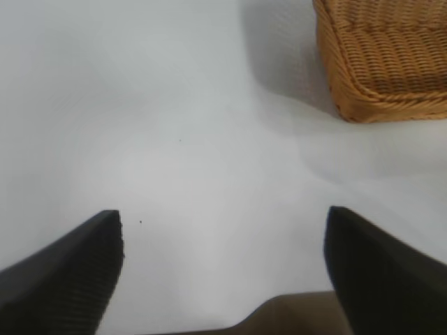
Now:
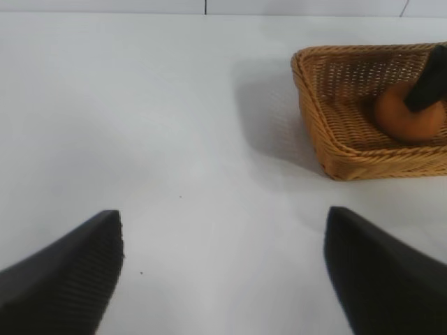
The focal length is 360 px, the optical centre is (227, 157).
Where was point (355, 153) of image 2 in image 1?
[378, 98]
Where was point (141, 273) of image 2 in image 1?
[140, 222]
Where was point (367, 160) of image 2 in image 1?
[391, 107]
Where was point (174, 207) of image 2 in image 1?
[173, 152]
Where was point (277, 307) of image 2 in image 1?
[280, 258]
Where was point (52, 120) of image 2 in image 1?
[32, 47]
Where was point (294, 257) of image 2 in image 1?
[300, 207]
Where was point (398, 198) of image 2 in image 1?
[417, 143]
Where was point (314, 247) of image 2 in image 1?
[322, 196]
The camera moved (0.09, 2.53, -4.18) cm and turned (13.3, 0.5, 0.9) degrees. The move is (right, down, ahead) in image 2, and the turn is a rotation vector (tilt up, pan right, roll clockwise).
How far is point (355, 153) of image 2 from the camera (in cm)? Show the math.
Same point in image 1: (378, 98)
Lens distortion: small
Corrected for the turn = (378, 98) rotated by (-13.3, -0.5, -0.9) degrees = (372, 180)
Parallax in y = 180 - 153 = 27 px
Pixels from centre = 180 - 157 = 23 px
Depth = (focal length * move down - pixels from centre * move ahead) / parallax = (360 * 2.53 - 23 * (-4.18)) / 27 = (910.8 - (-96.14)) / 27 = 1006.94 / 27 = 37.3 cm
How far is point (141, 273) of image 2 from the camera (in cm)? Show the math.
Same point in image 1: (140, 222)
Lens distortion: small
Corrected for the turn = (140, 222) rotated by (-13.3, -0.5, -0.9) degrees = (132, 316)
Parallax in y = 316 - 273 = 43 px
Pixels from centre = 316 - 157 = 159 px
Depth = (focal length * move down - pixels from centre * move ahead) / parallax = (360 * 2.53 - 159 * (-4.18)) / 43 = (910.8 - (-664.62)) / 43 = 1575.42 / 43 = 36.6 cm
